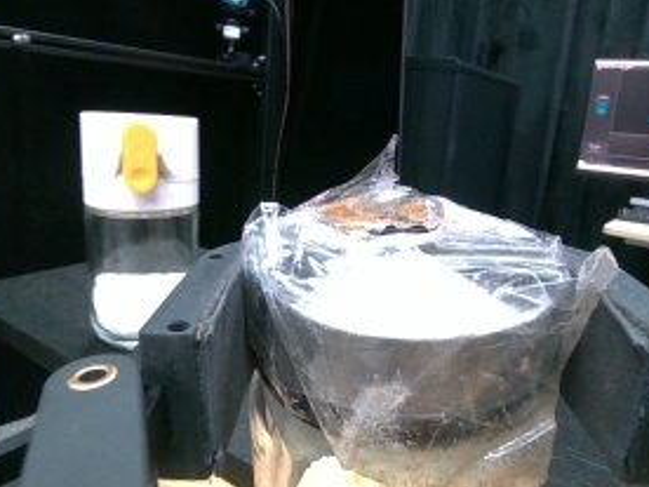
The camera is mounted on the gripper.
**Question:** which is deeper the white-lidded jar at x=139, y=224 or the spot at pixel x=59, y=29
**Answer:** spot at pixel x=59, y=29

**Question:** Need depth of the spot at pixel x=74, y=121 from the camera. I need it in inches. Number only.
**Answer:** 44.9

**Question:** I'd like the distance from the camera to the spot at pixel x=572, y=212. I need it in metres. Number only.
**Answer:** 1.918

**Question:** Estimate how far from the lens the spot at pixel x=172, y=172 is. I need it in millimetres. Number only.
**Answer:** 267

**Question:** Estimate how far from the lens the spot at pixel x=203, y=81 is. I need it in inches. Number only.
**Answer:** 53.8

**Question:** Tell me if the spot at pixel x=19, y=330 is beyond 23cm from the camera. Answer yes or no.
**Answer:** yes

